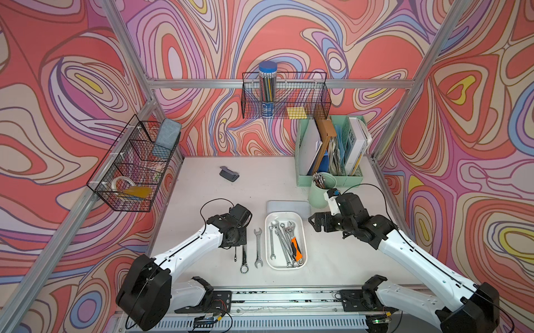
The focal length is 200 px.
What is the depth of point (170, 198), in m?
1.06
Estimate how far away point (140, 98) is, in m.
0.89
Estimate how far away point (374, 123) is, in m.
1.10
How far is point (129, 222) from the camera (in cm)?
82.4
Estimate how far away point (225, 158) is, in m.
1.23
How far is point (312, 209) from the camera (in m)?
1.00
